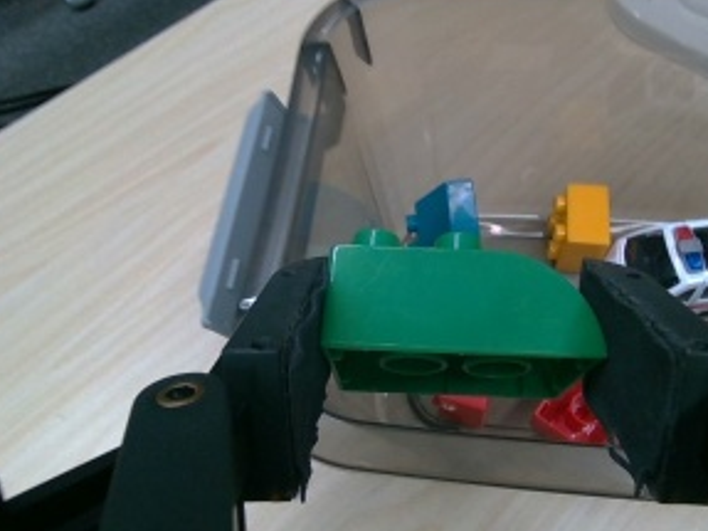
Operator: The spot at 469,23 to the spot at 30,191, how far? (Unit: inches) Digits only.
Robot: 11.3
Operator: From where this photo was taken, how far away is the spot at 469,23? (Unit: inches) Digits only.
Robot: 7.8
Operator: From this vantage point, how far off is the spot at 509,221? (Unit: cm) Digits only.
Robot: 28.0
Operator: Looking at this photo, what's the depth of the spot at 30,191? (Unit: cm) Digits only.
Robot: 34.8
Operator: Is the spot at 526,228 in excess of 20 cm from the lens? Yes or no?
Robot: Yes.
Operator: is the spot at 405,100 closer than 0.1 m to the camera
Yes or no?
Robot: No.
